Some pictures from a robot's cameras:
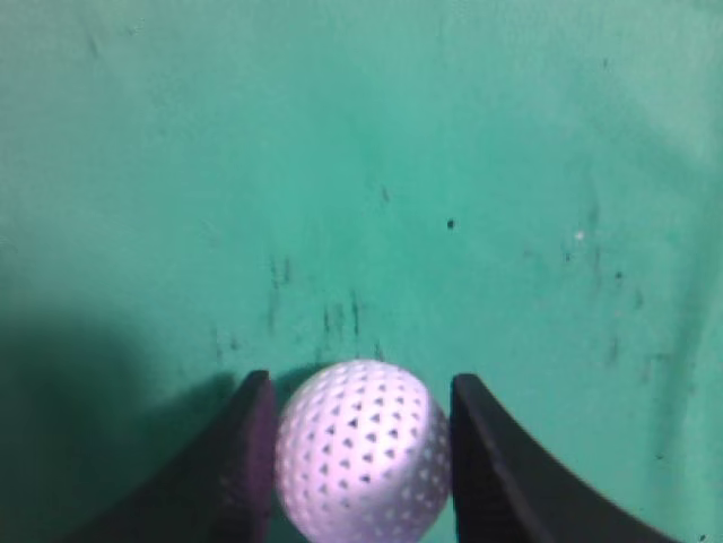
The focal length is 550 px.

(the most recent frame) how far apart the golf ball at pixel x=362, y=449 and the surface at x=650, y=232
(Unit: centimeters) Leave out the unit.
8.8
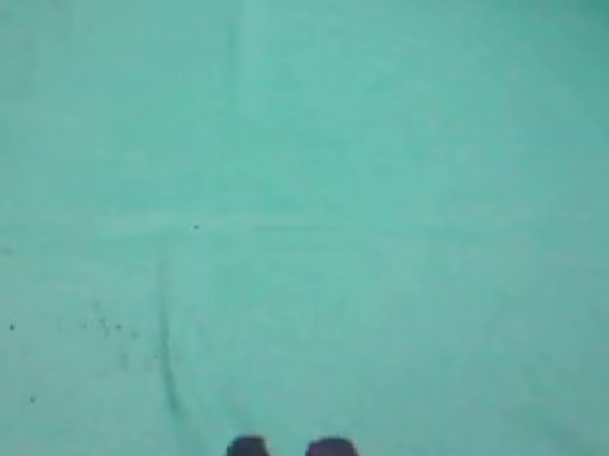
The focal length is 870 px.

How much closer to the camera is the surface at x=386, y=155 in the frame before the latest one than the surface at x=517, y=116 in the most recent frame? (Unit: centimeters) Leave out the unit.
32.6
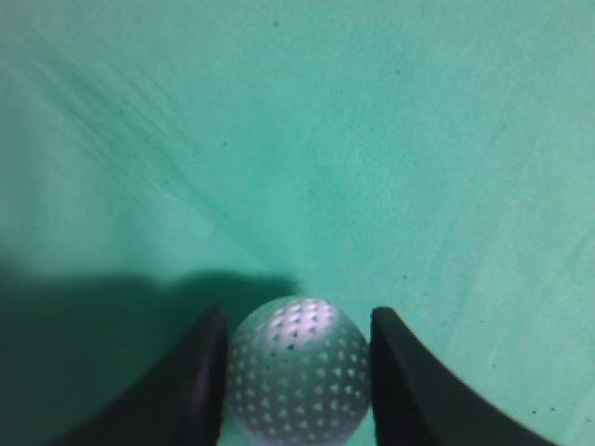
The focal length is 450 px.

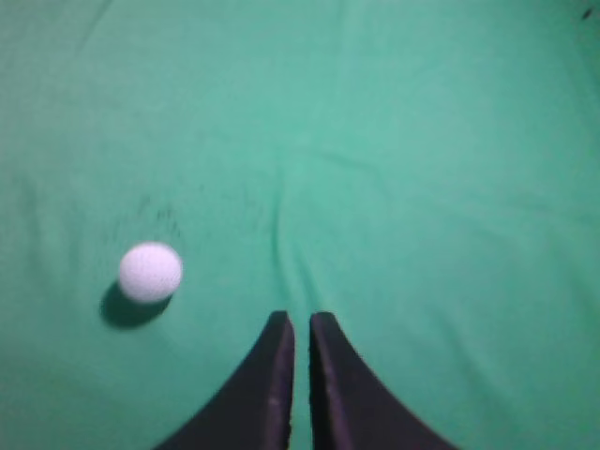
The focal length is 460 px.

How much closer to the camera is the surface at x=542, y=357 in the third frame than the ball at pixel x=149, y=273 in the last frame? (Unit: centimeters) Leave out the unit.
12.3
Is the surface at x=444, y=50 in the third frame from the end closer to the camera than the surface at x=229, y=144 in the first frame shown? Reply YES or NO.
NO
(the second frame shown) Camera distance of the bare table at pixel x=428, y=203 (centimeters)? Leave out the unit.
40.3
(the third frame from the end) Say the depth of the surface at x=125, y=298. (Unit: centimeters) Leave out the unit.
36.0
